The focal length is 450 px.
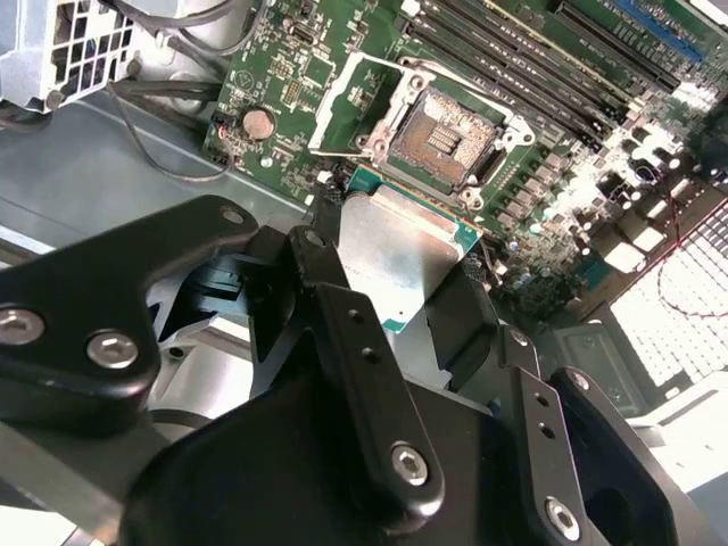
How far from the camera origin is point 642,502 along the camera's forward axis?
87mm

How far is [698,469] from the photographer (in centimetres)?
53.6

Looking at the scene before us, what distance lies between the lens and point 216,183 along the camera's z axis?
0.30m

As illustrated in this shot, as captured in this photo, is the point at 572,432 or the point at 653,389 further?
the point at 653,389

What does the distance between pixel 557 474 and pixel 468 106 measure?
0.25 m

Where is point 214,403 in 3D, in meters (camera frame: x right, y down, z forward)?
(-0.128, 0.114, 0.386)

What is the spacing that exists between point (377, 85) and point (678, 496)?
0.26m

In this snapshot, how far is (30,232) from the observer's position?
19.6 cm

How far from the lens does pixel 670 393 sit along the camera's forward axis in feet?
0.83

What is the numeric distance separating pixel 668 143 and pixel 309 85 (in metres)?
0.23

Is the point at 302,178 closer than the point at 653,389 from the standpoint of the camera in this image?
No

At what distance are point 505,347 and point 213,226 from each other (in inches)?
3.02

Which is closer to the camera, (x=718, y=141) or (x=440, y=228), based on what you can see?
(x=440, y=228)

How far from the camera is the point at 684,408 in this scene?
0.24m

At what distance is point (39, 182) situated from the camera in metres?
0.23

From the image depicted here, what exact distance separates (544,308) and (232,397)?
277mm

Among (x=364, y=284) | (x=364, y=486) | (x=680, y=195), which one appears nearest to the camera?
(x=364, y=486)

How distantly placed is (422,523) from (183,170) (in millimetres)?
284

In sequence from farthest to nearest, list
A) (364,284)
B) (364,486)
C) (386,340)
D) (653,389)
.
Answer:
(653,389)
(364,284)
(386,340)
(364,486)

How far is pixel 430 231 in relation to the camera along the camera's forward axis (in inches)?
6.27

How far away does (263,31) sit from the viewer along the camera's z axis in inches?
10.59

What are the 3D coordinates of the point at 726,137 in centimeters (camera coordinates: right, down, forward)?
(22.6, -8.3, 27.6)

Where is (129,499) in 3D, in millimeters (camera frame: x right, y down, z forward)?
(-29, 29, 56)
